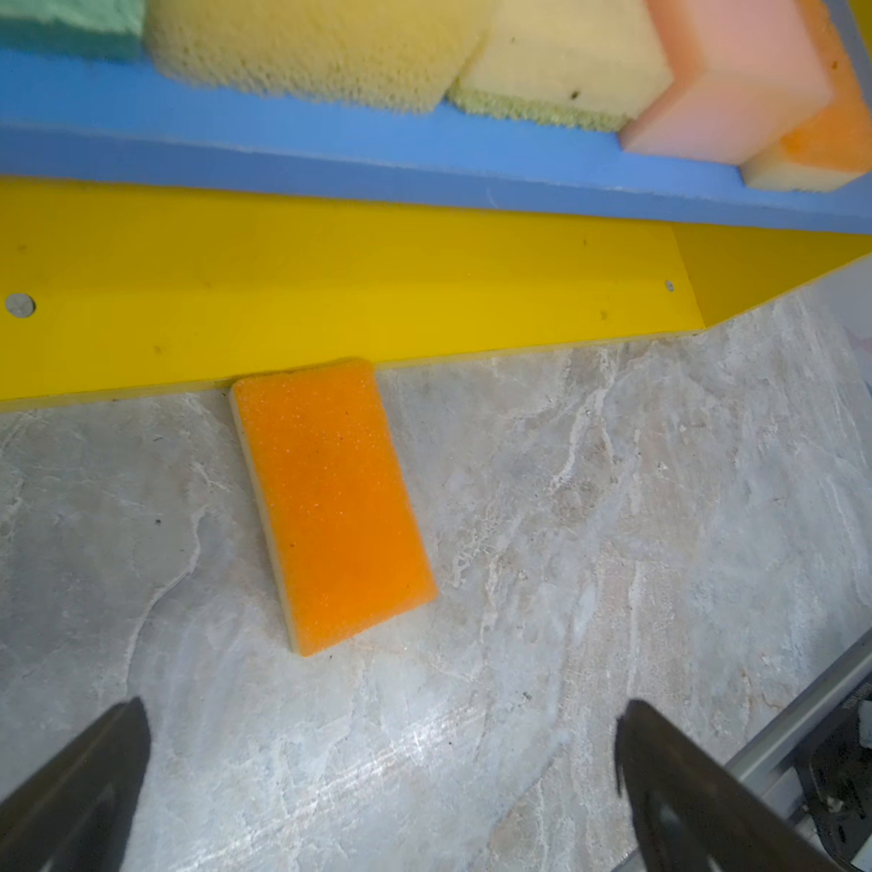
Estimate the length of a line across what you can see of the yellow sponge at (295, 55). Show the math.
Real size ≈ 6.6 cm
Edge pixels: (152, 55), (469, 55)
Size in pixels = 469 - 152 = 317 px
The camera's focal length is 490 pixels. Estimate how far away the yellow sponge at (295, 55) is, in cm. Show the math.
Distance = focal length · real size / size in pixels = 490 · 6.6 / 317 = 10.2 cm
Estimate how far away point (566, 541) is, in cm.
30.0
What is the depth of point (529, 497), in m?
0.296
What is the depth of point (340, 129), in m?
0.110
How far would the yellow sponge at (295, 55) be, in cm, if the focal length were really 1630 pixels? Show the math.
Distance = focal length · real size / size in pixels = 1630 · 6.6 / 317 = 33.9 cm
